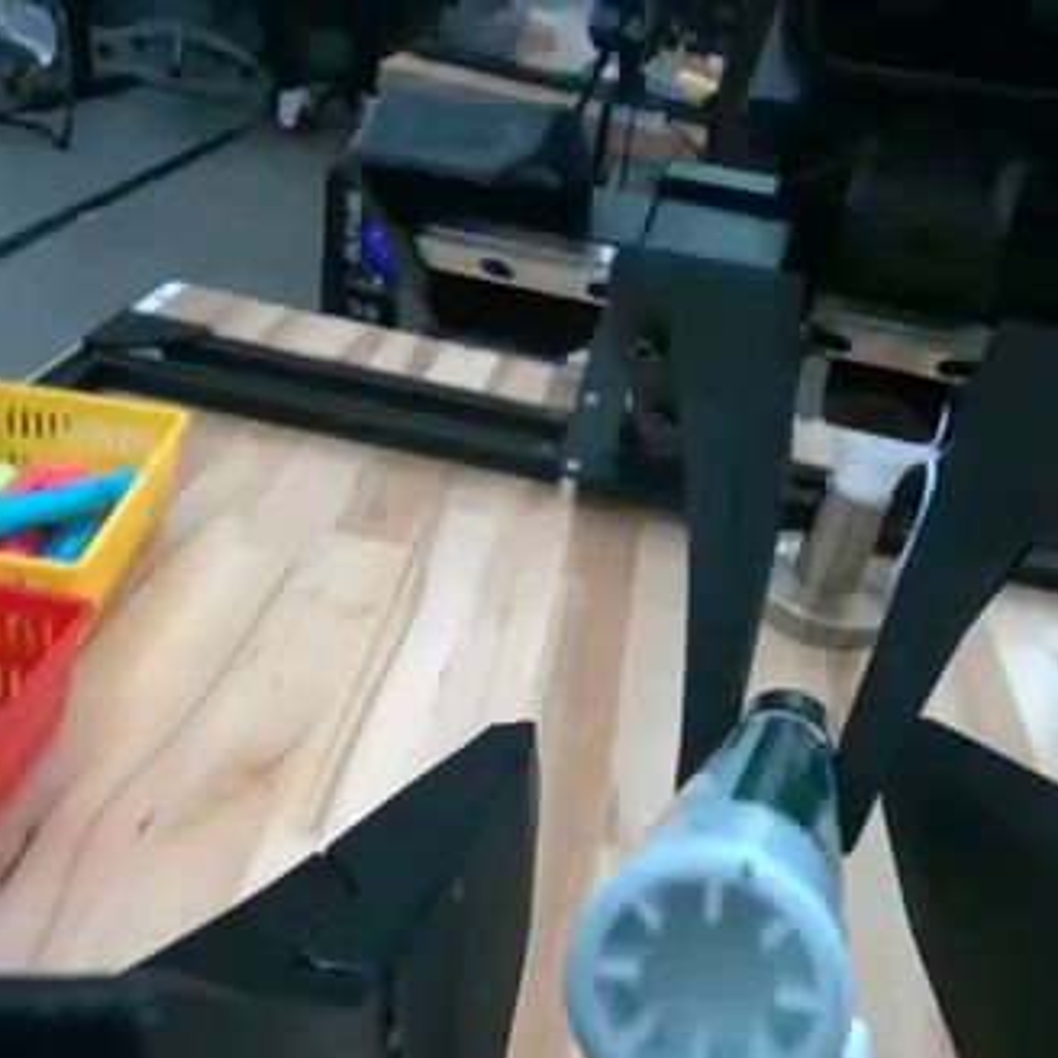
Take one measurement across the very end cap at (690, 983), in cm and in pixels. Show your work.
Real size ≈ 1.9 cm
Edges: (566, 983), (849, 983)
Apparent size = 849 − 566 = 283 px
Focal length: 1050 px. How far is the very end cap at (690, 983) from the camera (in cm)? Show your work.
Distance = focal length × real size / apparent size = 1050 × 1.9 / 283 = 7.0 cm
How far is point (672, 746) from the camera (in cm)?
49.9
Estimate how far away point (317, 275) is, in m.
3.11
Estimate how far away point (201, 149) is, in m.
3.94
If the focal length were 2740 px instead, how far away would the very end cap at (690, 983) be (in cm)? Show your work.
Distance = focal length × real size / apparent size = 2740 × 1.9 / 283 = 18.4 cm
